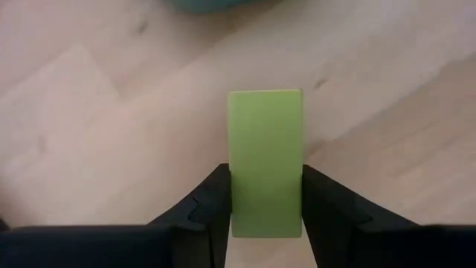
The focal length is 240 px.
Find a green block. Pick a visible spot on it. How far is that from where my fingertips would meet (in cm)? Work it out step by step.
Where the fingertips would meet: at (262, 178), depth ~ 11.0 cm
Green block: at (265, 112), depth ~ 9.1 cm
Ahead = object depth - fingertip depth = 9.1 - 11.0 = -1.9 cm
Right of the fingertips ~ -0.1 cm
Down from the fingertips ~ -2.8 cm
Distance = sqrt(ahead**2 + right**2 + down**2) = sqrt((-1.9)**2 + (-0.1)**2 + (-2.8)**2) = 3.4 cm
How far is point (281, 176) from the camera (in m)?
0.09
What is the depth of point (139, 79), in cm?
15.3
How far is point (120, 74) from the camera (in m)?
0.15
